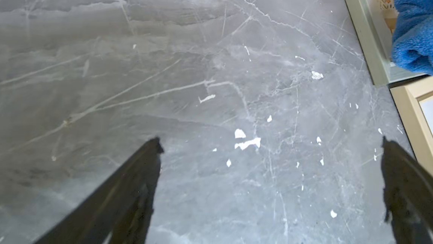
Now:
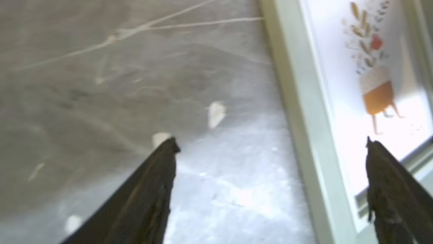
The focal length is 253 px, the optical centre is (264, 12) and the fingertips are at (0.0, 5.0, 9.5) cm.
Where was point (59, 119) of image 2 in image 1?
[20, 196]
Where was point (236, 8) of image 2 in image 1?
[167, 82]
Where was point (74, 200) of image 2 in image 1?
out of view
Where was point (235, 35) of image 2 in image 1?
[167, 103]
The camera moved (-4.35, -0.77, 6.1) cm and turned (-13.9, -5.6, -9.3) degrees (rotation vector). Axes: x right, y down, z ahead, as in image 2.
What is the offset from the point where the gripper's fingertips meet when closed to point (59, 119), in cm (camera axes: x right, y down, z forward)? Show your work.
Same point in image 1: (20, 196)
Lens distortion: small, but non-square pixels can throw off triangulation
Estimated depth ≈ 11.2 cm
Right of the camera ≈ -9.1 cm
Down from the camera ≈ 4.4 cm
Offset = (right, down, depth) − fingertips = (-9.1, 4.4, 11.2) − (0.0, 5.0, 9.5) = (-9.1, -0.6, 1.7) cm
Would the fingertips close on that exact spot? no
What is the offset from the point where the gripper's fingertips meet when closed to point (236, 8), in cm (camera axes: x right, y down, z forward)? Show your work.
Same point in image 1: (167, 82)
Lens distortion: small
With the camera's turn undone = (167, 82) rotated by (13.9, 5.6, 9.3) degrees = (192, 4)
Disparity in x = 192 − 236 = -44 px
Pixels from centre = 192 − 264 = -72 px
Depth = (focal length × move right − pixels from centre × move ahead) ÷ disparity = (253 × (-4.35) − (-72) × 6.1) ÷ (-44) = (-1100.55 − (-439.2)) ÷ (-44) = -661.35 ÷ (-44) = 15.0 cm
Right of the camera = (x − centre x) × depth ÷ focal length = (236 − 264) × 15.0 ÷ 253 = -1.7 cm
Down from the camera = (y − centre y) × depth ÷ focal length = (8 − 12) × 15.0 ÷ 253 = -0.2 cm
Offset = (right, down, depth) − fingertips = (-1.7, -0.2, 15.0) − (0.0, 5.0, 9.5) = (-1.7, -5.2, 5.5) cm
Would the fingertips close on that exact spot? no
